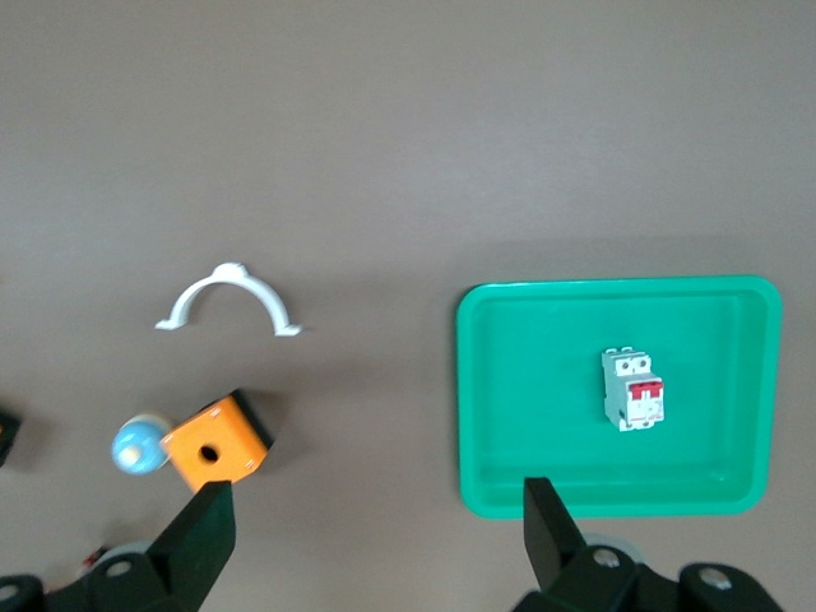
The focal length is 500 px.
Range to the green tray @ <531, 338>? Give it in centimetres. 54.0
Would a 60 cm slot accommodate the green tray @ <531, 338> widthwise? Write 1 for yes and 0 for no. 1
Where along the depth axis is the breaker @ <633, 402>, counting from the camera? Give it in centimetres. 47.9
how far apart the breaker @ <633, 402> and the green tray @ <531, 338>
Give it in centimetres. 12.0
